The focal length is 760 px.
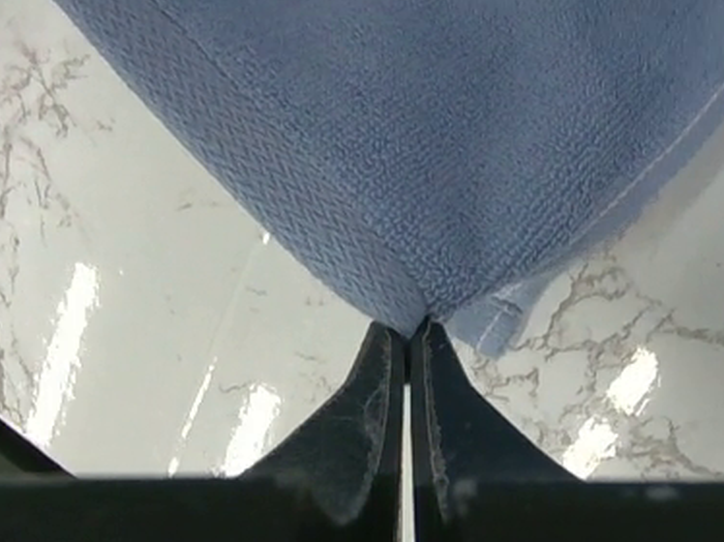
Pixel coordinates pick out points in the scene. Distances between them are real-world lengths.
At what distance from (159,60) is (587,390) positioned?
138 millimetres

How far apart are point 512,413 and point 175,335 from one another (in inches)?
4.54

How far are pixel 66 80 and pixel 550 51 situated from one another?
0.167 meters

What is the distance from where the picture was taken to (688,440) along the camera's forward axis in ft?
0.643

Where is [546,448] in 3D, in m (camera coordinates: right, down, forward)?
(0.053, 0.050, 0.214)

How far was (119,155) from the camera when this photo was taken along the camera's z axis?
249 millimetres

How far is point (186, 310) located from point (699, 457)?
162 mm

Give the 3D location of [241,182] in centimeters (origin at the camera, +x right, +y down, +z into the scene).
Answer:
(-2.1, -1.6, 13.4)

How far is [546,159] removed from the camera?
14.2 centimetres

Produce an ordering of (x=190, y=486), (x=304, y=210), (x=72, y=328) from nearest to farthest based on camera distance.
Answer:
(x=190, y=486) → (x=304, y=210) → (x=72, y=328)

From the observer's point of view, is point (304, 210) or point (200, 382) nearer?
point (304, 210)

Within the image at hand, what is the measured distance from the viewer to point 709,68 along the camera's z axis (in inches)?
5.86

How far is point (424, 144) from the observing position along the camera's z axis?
0.461ft

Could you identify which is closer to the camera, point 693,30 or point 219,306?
point 693,30

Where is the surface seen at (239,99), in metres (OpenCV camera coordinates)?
(-0.021, -0.030, 0.134)

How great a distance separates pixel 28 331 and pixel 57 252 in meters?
0.037

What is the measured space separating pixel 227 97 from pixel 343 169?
0.079 ft

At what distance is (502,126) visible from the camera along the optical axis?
0.146 meters

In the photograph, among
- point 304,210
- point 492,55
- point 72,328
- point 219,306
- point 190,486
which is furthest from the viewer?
point 72,328

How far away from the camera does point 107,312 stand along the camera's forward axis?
10.60 inches

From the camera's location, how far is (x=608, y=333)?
0.197m

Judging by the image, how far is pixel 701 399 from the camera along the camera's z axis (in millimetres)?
191

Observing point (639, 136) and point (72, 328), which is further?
point (72, 328)
